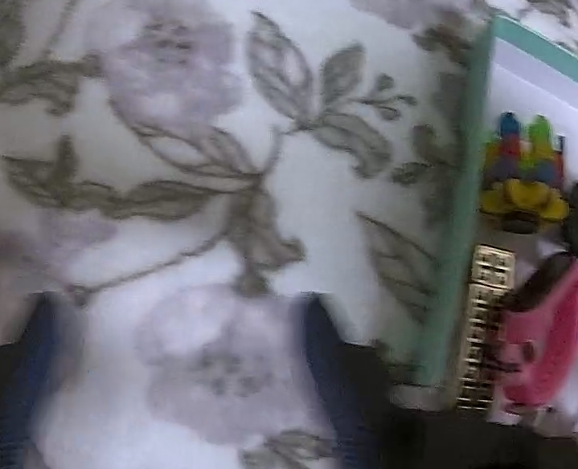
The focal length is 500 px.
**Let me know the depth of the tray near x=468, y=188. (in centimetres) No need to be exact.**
Roughly 18 centimetres.

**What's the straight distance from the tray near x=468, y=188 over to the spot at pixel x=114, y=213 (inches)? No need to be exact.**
Roughly 5 inches.

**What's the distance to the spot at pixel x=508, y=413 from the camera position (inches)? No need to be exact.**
Roughly 7 inches.

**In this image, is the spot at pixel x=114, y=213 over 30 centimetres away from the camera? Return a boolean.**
False

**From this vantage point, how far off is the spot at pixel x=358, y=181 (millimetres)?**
Roughly 195 millimetres.

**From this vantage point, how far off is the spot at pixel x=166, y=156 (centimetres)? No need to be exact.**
Roughly 18 centimetres.

